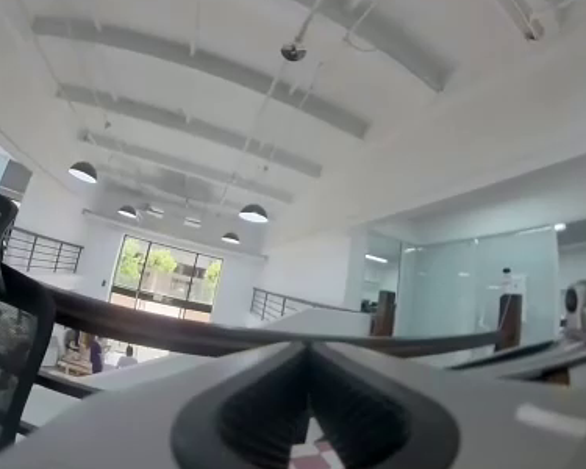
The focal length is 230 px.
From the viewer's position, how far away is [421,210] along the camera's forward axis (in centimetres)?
248.4

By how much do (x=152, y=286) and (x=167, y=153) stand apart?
3.382m

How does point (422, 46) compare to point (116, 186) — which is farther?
point (116, 186)

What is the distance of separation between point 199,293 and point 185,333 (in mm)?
6048

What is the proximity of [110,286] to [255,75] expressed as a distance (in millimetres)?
6151

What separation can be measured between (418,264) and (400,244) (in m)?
0.505

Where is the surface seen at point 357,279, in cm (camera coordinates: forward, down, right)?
(358.6, 70.2, 99.8)

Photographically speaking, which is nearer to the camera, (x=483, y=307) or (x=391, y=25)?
(x=391, y=25)

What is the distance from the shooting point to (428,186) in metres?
2.304

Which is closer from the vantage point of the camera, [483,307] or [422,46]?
[422,46]

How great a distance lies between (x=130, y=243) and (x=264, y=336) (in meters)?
6.513

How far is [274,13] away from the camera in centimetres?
180.7

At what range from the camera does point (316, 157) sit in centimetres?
430.1

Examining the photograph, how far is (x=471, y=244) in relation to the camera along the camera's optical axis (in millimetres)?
3251

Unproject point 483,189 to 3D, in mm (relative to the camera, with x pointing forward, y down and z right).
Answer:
(1784, -400, 1746)

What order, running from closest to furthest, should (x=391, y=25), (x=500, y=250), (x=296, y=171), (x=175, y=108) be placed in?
(x=391, y=25)
(x=500, y=250)
(x=175, y=108)
(x=296, y=171)

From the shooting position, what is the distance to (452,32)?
5.008 ft

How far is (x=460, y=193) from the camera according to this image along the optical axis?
1944mm

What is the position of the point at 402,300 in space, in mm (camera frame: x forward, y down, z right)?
(3982, 1221, 1977)

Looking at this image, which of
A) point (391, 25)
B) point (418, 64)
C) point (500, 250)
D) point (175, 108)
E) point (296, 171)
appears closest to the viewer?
point (391, 25)

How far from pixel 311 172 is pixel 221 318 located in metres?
4.378

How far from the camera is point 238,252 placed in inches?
245.50

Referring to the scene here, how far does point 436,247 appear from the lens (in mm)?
3825
